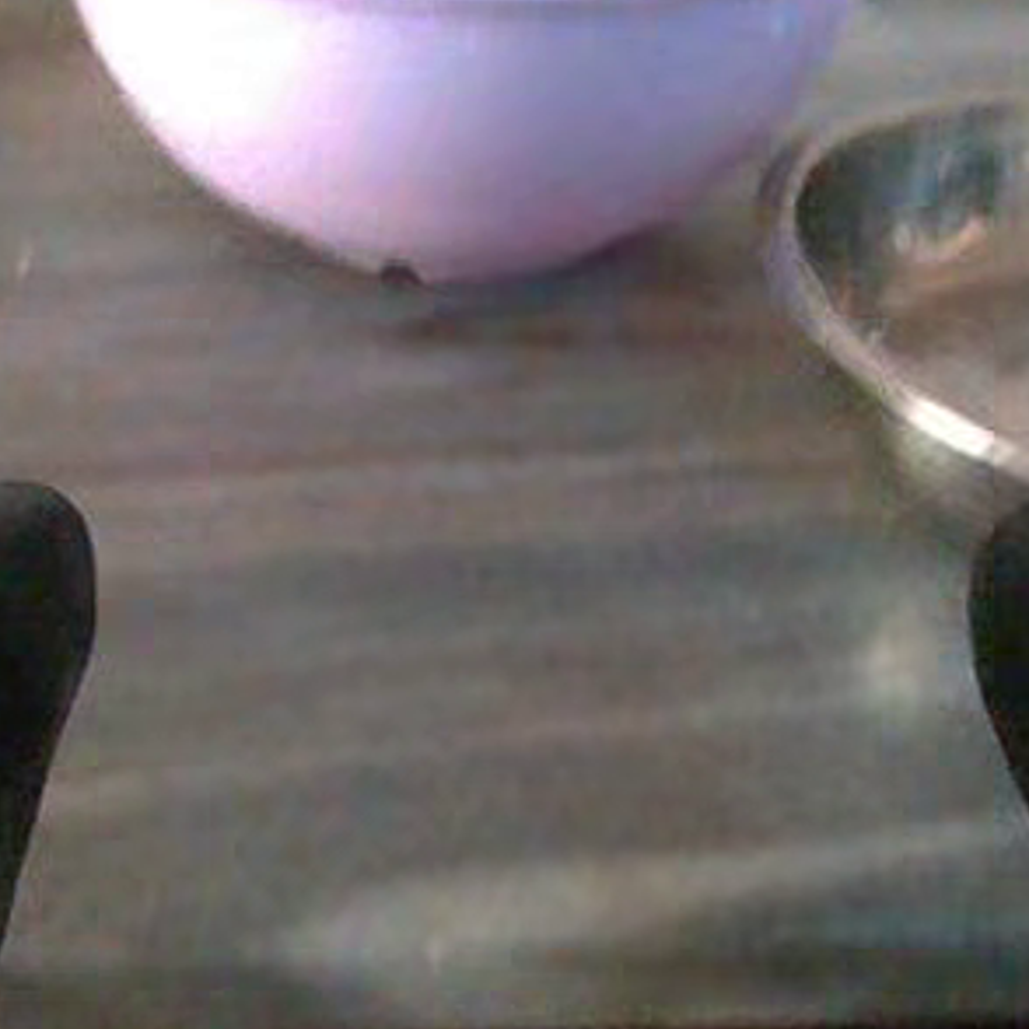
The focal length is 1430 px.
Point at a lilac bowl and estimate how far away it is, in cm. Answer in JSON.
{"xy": [460, 29], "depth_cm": 19.6}
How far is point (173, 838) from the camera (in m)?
0.16
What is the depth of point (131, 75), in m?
0.24
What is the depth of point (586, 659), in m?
0.18
